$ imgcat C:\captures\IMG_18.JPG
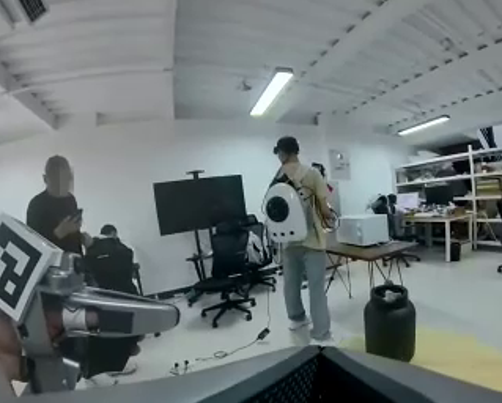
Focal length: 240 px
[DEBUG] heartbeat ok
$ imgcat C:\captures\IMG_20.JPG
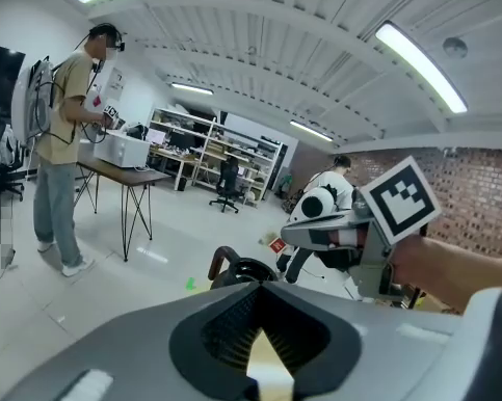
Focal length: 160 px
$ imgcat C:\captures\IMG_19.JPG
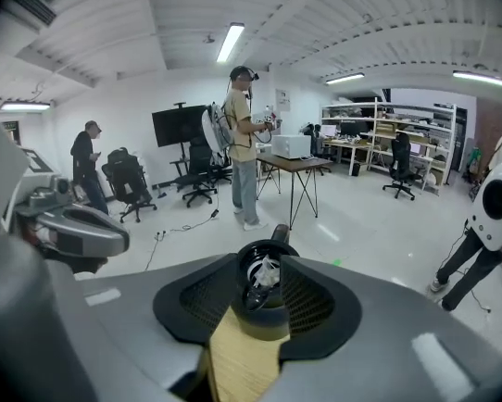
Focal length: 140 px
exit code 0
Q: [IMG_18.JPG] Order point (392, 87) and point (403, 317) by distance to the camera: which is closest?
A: point (403, 317)
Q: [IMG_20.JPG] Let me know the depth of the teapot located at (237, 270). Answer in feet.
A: 0.9
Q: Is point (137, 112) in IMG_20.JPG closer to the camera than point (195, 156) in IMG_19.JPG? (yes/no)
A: no
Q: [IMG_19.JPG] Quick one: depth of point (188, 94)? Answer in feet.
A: 8.5
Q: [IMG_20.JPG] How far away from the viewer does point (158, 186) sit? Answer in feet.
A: 10.5
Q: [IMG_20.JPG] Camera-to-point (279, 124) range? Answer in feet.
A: 14.0
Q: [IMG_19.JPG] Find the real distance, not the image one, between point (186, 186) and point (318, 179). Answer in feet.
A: 9.6
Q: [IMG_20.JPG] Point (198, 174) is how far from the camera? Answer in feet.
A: 14.5
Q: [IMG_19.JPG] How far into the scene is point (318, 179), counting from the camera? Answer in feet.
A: 8.8
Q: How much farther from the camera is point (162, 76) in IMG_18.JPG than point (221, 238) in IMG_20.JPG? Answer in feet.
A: 2.1
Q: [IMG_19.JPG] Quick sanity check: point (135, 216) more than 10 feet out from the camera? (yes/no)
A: no
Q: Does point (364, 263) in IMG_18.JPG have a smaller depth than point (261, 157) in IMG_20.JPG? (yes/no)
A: yes
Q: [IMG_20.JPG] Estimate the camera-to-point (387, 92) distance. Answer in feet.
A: 5.1
